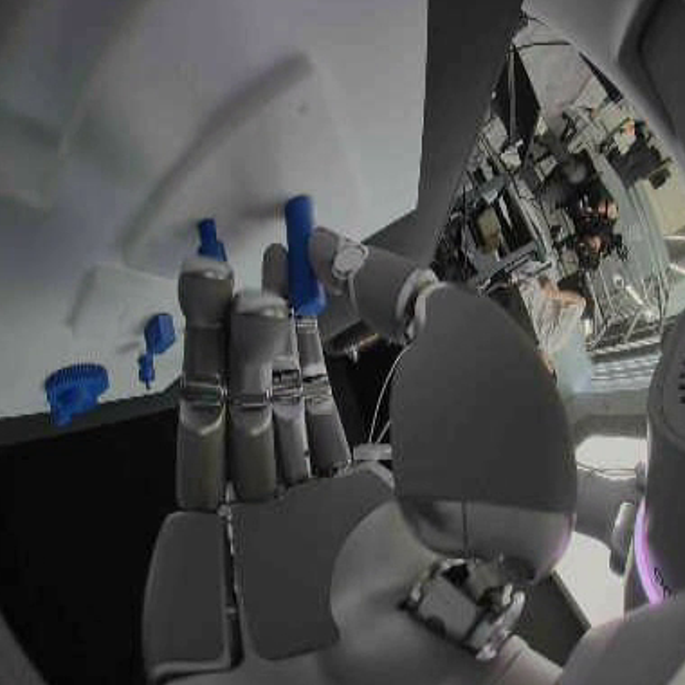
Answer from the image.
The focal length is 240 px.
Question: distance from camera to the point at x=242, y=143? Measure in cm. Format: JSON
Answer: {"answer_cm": 7.8}

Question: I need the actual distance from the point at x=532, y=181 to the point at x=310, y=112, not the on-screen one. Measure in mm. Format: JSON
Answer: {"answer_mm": 2289}

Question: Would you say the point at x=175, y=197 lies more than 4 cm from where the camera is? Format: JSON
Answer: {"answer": true}

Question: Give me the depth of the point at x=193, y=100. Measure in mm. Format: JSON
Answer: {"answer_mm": 56}

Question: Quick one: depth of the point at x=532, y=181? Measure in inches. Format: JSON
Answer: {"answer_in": 56.3}

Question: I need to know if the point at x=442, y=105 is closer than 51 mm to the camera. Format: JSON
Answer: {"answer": false}

